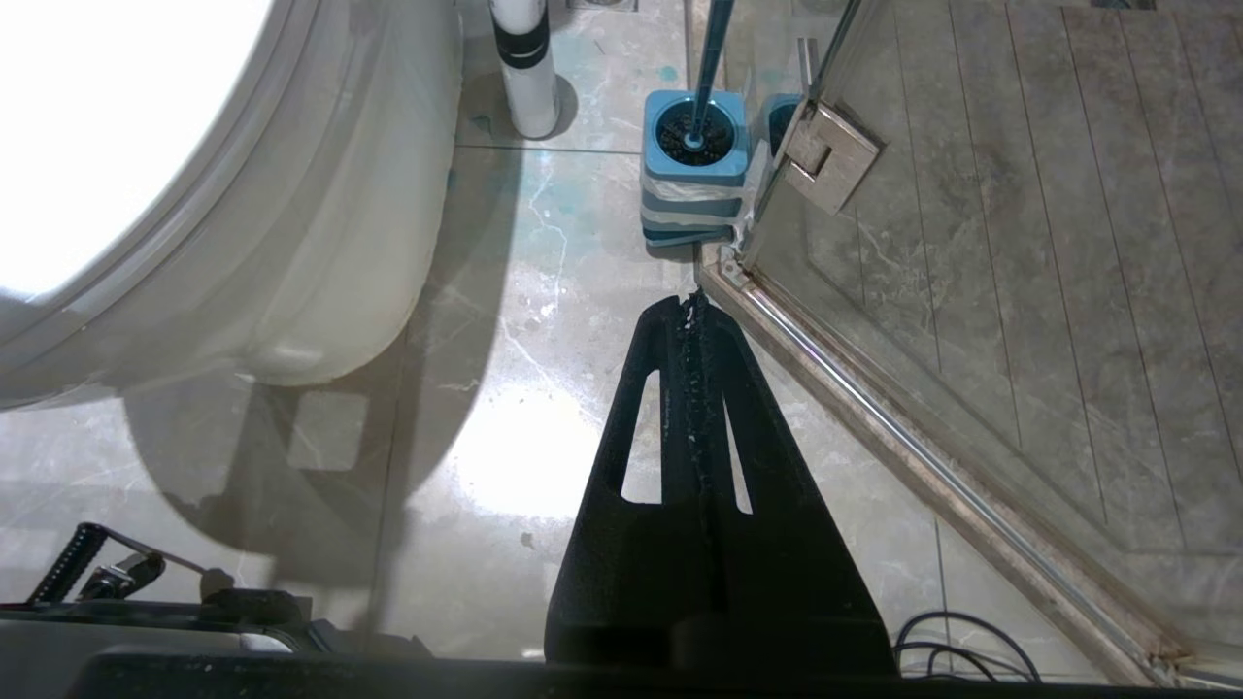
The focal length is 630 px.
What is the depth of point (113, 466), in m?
0.66
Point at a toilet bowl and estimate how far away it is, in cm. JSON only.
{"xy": [226, 127], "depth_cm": 23.8}
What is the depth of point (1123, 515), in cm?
49.9
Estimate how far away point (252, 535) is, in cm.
64.0
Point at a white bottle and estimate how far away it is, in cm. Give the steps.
Location: (537, 100)
Edge pixels: (502, 70), (552, 64)
Apparent size = sqrt((552 - 502)^2 + (70 - 64)^2) = 50 px
Actual size: about 5.4 cm
Depth = focal length * actual size / apparent size = 630 * 5.4 / 50 = 68.0 cm
